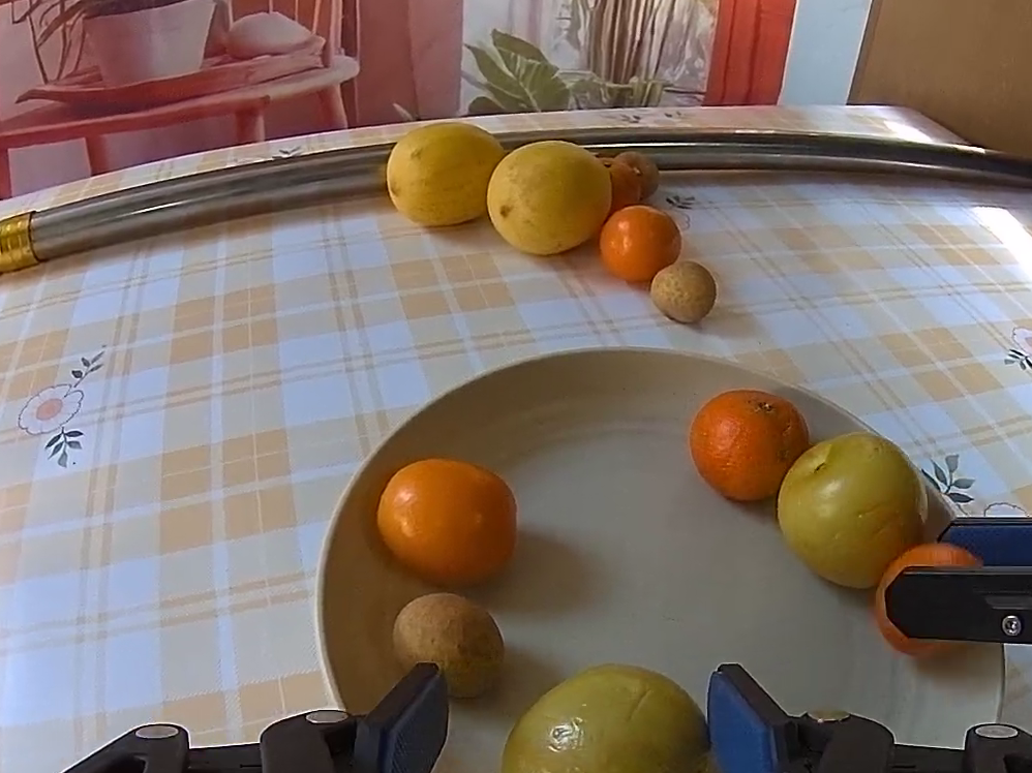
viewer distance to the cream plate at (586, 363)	0.269 meters
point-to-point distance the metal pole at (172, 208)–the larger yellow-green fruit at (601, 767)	0.374 meters
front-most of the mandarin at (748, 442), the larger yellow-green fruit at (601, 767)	The larger yellow-green fruit
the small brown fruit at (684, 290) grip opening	0.027 meters
